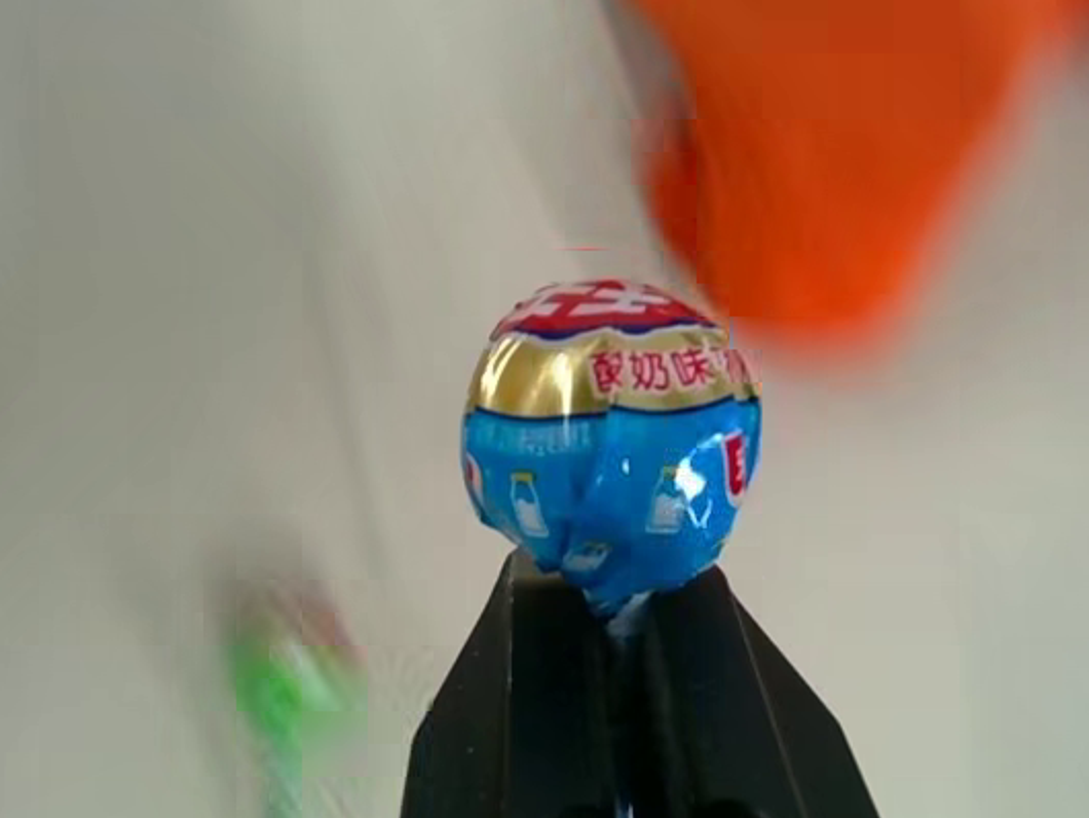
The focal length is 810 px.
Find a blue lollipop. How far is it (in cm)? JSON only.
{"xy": [613, 442], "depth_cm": 6.7}
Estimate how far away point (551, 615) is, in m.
0.073
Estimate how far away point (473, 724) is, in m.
0.065
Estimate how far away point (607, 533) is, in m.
0.069
